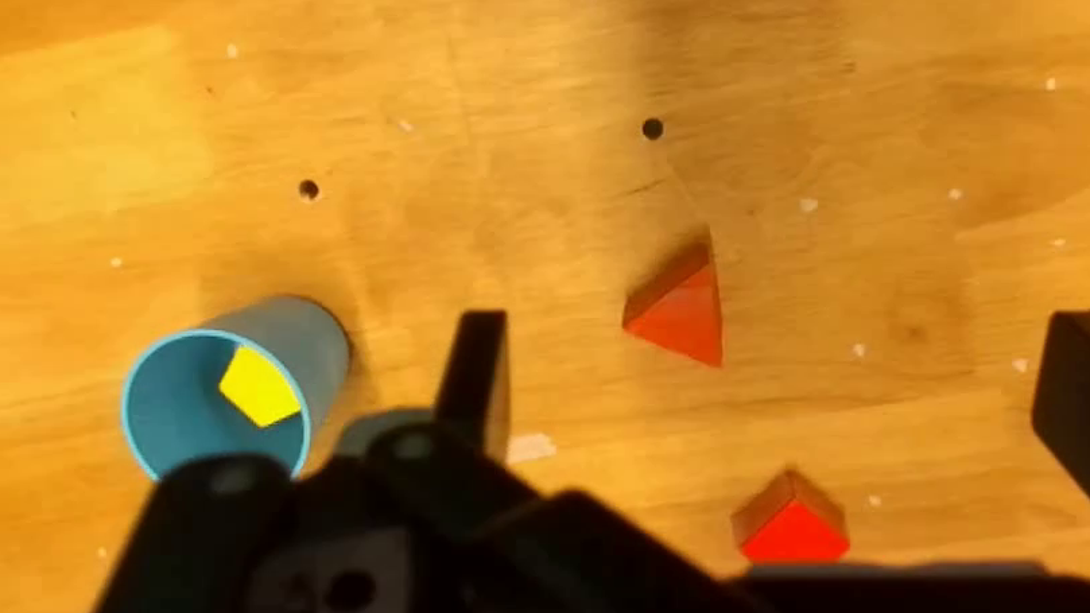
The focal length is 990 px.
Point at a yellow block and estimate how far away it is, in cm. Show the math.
Position in the image: (252, 383)
Edge pixels: (231, 362), (286, 417)
Apparent span = sqrt((286 - 231)**2 + (417 - 362)**2) = 78 px
Actual span ~ 3.7 cm
Distance = focal length * actual span / apparent span = 990 * 3.7 / 78 = 47.0 cm
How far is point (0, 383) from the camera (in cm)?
51.0
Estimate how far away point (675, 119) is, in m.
0.448
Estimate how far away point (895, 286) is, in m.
0.459
